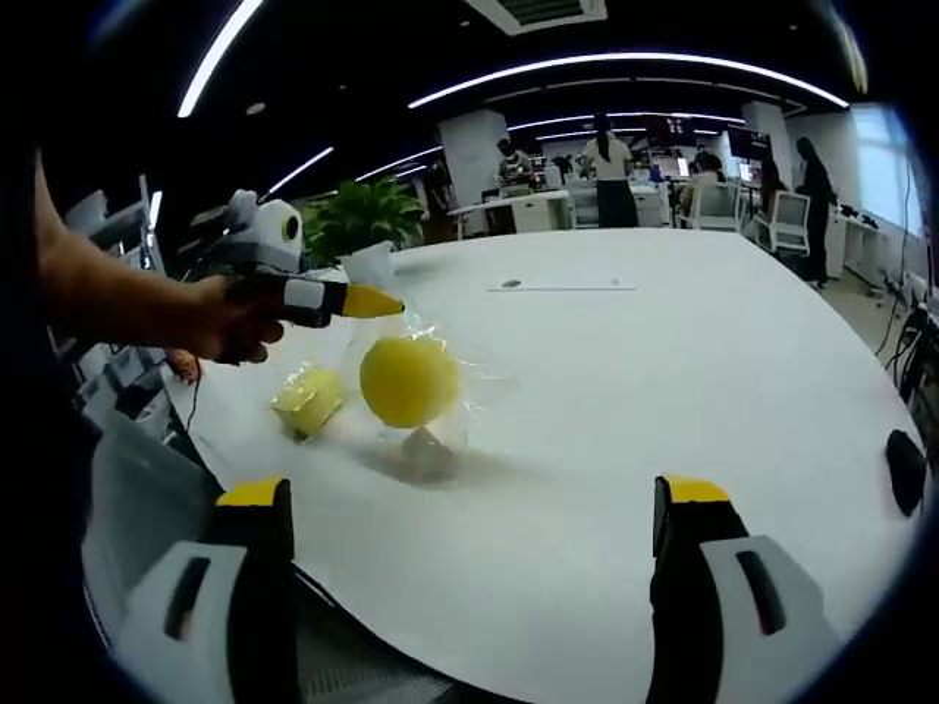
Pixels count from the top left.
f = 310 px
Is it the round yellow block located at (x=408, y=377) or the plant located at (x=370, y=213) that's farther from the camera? plant
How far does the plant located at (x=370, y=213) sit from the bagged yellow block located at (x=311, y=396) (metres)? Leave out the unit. 0.588
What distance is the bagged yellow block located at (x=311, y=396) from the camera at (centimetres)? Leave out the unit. 33.4
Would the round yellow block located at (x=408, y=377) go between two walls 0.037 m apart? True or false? False
